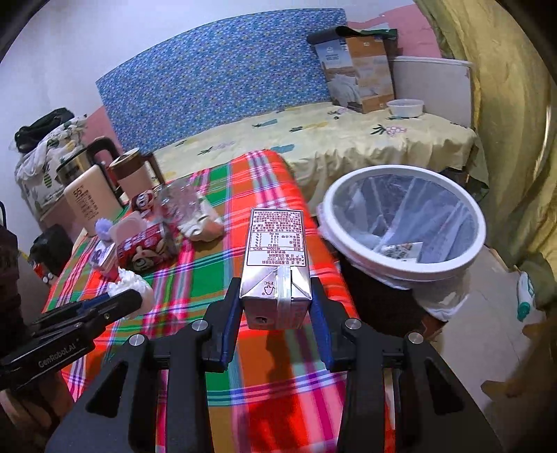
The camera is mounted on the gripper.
Where along the depth axis is the spot at pixel (132, 223), counting from the camera? In cm, please. Use a full sentence.
=> The distance from the camera to the spot at pixel (132, 223) is 29.1 cm.
Where in the image do you see the bed, and how far from the camera (in cm)? Don't guess: give null if it isn't shown.
=> (313, 139), 74.1 cm
Locate a small silver drink carton with one point. Don't guess: give null if it isn't shown.
=> (277, 258)
